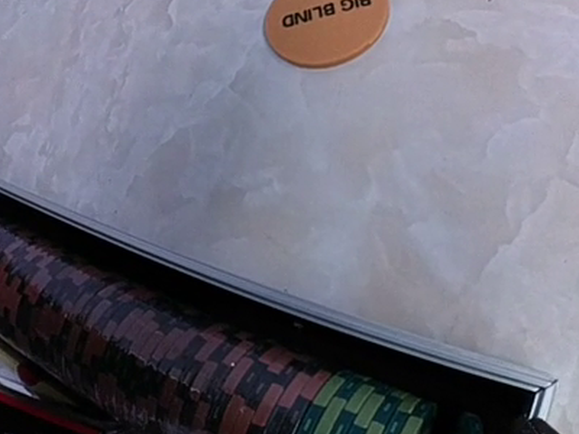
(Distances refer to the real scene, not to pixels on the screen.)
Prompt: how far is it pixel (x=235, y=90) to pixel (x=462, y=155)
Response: 8.8 cm.

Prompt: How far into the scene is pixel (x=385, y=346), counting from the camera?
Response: 11.4 cm.

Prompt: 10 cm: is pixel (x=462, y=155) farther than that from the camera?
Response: Yes.

